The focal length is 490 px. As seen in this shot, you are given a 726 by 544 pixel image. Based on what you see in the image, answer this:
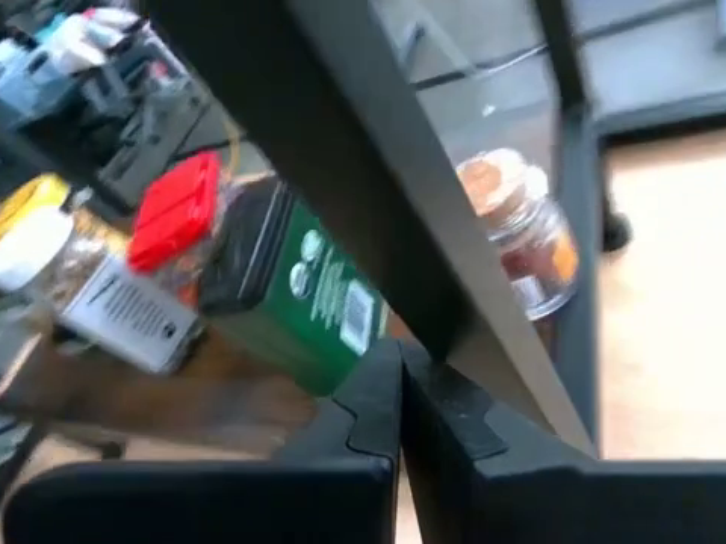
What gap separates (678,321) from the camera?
10.72 inches

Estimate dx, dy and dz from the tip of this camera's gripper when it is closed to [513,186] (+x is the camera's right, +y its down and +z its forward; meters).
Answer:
(0.045, -0.049, 0.064)

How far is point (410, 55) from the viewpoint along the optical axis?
228.5 centimetres

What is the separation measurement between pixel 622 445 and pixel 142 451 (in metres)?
0.376

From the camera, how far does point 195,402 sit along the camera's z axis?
25.7 cm

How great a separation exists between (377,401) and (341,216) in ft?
0.093

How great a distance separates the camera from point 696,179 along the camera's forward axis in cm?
31.7

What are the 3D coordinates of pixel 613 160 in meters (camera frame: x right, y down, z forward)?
(0.182, -0.081, 0.359)

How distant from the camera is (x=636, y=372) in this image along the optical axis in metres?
0.268

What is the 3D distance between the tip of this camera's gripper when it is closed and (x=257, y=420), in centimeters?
14.2

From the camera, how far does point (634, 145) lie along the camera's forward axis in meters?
0.357

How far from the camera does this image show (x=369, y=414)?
0.069 metres

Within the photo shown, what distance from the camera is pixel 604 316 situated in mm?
295

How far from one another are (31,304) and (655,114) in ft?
1.307

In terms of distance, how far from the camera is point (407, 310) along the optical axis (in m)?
0.082

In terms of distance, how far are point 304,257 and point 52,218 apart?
0.483ft

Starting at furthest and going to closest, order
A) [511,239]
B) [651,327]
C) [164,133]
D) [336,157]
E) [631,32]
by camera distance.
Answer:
[164,133], [631,32], [651,327], [511,239], [336,157]

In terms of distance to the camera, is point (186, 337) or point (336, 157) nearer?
point (336, 157)

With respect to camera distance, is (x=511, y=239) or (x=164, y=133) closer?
(x=511, y=239)

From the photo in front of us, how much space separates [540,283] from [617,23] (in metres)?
1.921

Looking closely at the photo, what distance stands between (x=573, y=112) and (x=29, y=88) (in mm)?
2203

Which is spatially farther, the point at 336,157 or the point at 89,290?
the point at 89,290

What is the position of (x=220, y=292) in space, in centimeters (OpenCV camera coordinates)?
(-5.3, 0.8, 18.0)

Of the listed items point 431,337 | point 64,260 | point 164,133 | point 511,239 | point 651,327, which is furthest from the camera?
point 164,133

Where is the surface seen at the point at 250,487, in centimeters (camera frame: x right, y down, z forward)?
(-0.8, 1.5, 3.4)

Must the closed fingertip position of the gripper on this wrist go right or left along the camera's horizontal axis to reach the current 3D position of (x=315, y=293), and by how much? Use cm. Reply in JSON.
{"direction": "left", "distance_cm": 2.8}

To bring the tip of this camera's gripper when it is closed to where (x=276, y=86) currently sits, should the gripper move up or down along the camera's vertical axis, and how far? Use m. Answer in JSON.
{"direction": "up", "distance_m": 0.040}
